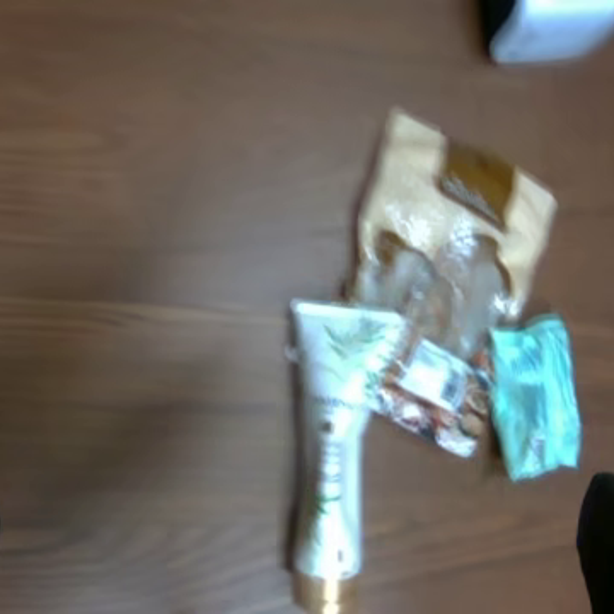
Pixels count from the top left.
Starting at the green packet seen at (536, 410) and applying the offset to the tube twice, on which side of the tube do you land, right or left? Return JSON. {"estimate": "left"}
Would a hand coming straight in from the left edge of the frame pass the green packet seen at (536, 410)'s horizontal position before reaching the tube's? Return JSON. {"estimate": "no"}
